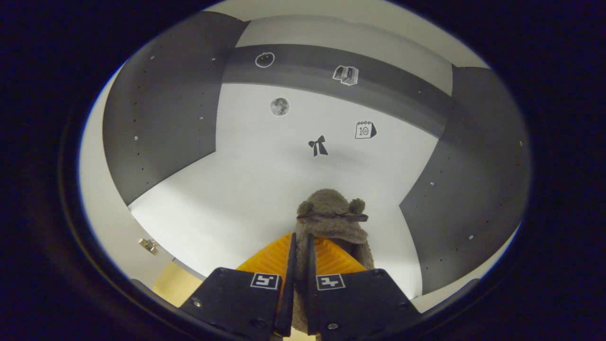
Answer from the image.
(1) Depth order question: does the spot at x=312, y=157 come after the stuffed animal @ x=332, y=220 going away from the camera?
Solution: yes
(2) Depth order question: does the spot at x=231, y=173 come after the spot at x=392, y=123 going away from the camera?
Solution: yes
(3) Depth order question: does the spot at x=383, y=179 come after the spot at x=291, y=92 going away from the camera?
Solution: yes
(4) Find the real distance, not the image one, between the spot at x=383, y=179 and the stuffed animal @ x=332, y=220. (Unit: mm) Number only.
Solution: 212
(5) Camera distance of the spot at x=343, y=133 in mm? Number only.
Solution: 270
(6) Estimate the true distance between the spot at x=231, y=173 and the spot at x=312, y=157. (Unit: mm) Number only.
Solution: 178
